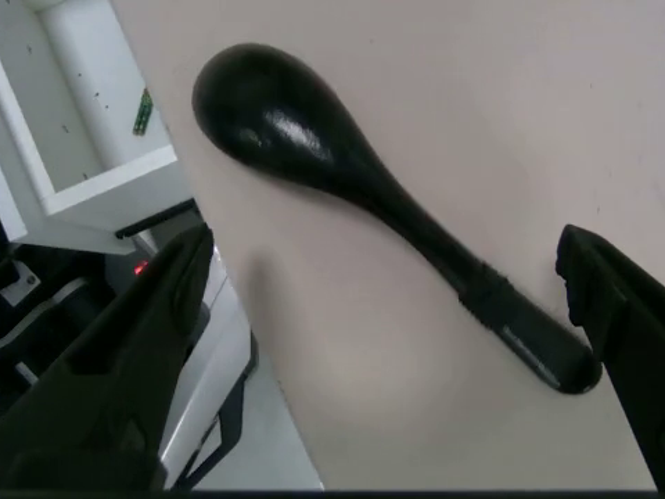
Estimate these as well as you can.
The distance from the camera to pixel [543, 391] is 15.1 cm.
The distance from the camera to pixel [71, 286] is 74.1 cm.
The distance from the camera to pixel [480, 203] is 15.6 cm.
